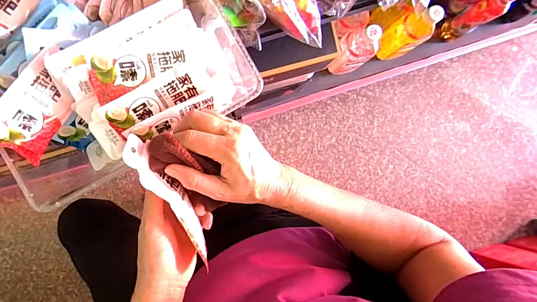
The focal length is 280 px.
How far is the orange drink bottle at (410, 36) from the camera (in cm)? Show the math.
Edges: (376, 53), (444, 10)
True span ≈ 22.1 cm
Span in pixels = √((444 - 376)² + (53 - 10)²) = 80 px
Distance from the camera = focal length × true span / span in pixels = 280 × 22.1 / 80 = 77.3 cm
